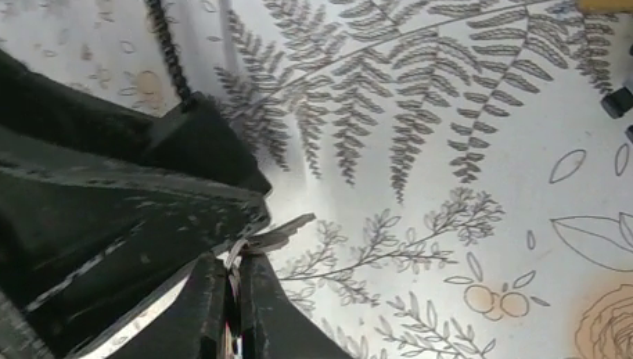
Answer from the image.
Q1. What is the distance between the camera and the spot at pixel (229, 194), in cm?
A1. Approximately 17.8 centimeters.

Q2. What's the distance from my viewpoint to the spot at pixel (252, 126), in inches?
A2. Close to 8.8 inches.

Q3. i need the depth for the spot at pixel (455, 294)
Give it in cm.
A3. It's roughly 20.3 centimeters from the lens.

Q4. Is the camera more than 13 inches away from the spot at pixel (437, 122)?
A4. nope

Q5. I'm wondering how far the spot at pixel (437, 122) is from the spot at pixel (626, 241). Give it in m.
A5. 0.062 meters

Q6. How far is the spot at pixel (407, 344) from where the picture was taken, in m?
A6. It's roughly 0.213 meters from the lens.

